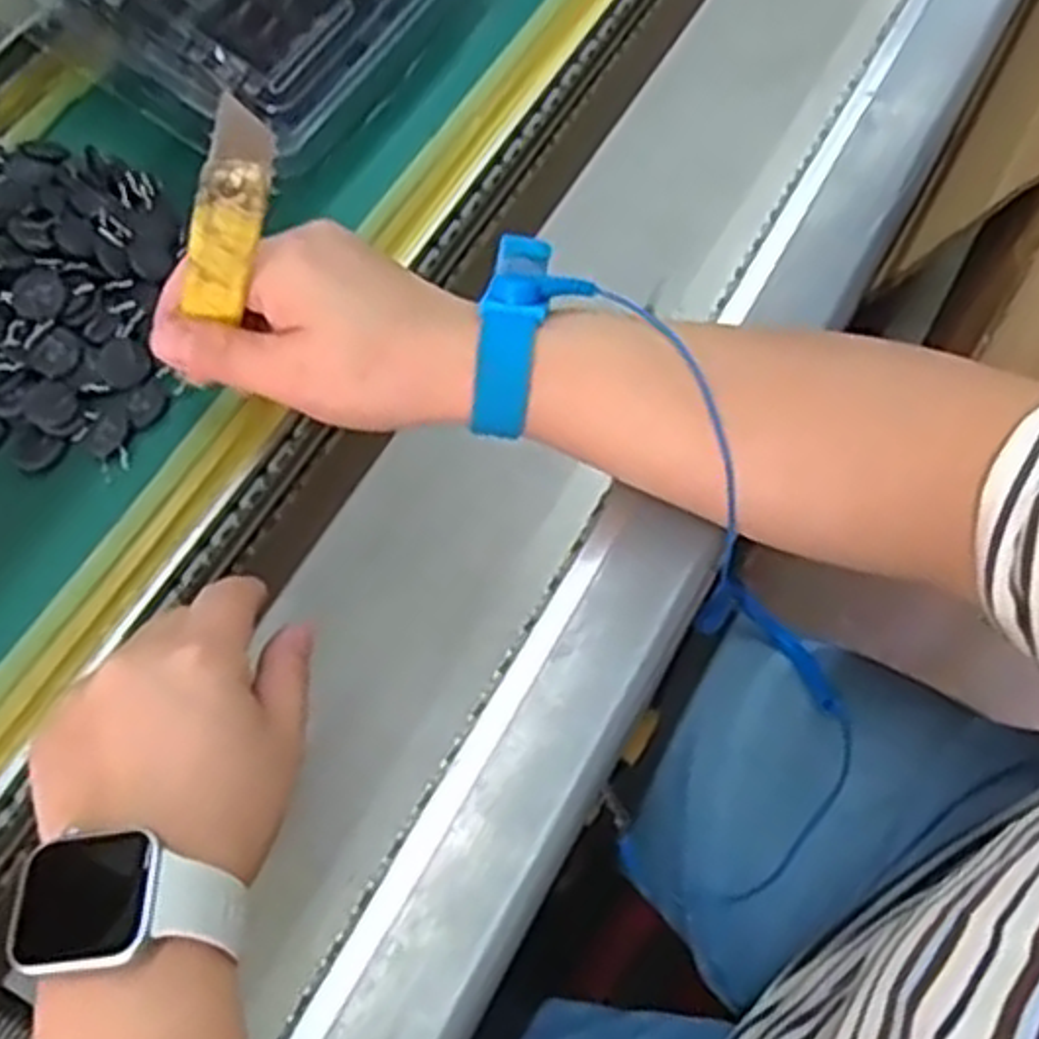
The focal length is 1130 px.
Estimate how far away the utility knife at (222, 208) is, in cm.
35.2
